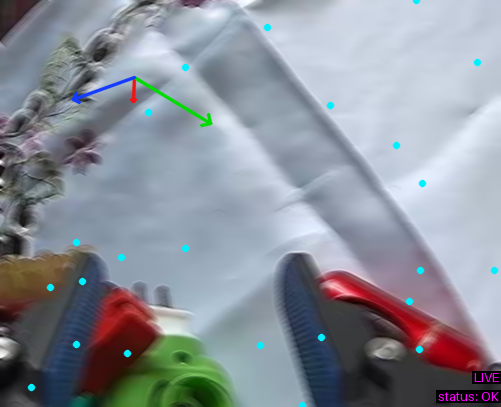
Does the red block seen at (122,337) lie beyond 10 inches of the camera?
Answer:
No
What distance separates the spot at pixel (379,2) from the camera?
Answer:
9.0 inches, roughly.
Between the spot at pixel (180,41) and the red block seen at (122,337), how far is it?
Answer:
7.9 inches or so.
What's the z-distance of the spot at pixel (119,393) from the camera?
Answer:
The camera is 5.8 inches from the spot at pixel (119,393).
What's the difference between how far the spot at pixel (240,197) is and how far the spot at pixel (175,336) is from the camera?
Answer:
I'd say 1.9 inches.
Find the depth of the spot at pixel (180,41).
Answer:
The spot at pixel (180,41) sits about 10.8 inches away.
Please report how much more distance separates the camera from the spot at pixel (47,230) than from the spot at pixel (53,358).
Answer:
7.2 inches, approximately.
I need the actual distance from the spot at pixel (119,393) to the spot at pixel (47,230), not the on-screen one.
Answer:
5.8 inches or so.
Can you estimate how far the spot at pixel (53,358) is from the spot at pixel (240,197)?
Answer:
Straight line: 5.9 inches.
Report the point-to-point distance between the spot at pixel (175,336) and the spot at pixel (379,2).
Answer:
About 8.0 inches apart.
